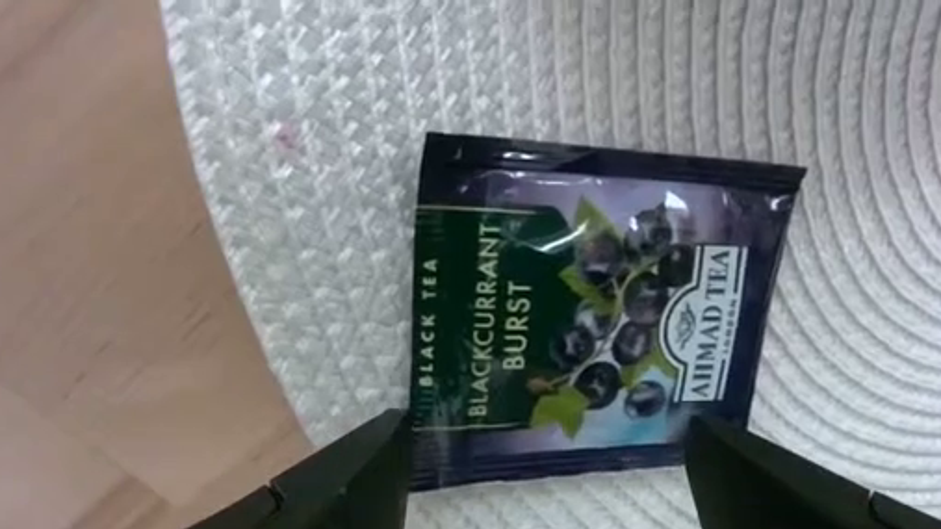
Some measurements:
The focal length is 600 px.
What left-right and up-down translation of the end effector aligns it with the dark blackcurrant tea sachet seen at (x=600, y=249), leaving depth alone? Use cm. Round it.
right: 1 / up: 3
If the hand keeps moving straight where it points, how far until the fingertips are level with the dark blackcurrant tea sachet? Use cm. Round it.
1
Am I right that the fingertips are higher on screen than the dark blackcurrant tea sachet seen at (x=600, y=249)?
no
